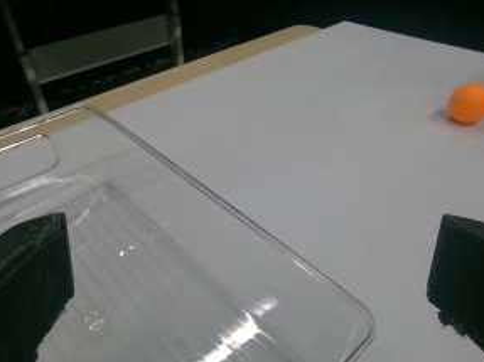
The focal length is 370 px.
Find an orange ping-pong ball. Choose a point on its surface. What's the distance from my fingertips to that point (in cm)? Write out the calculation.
Where the fingertips would meet: at (248, 226), depth: about 11.4 cm
Orange ping-pong ball: at (471, 100), depth: about 37.0 cm
Ahead = object depth - fingertip depth = 37.0 - 11.4 = 25.6 cm
Right of the fingertips: about 24.9 cm
Down from the fingertips: about -11.2 cm
Distance = sqrt(ahead^2 + right^2 + down^2) = sqrt(25.6^2 + 24.9^2 + (-11.2)^2) = 37.4 cm
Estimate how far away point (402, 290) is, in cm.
24.3
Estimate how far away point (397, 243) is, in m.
0.274
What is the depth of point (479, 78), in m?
0.476
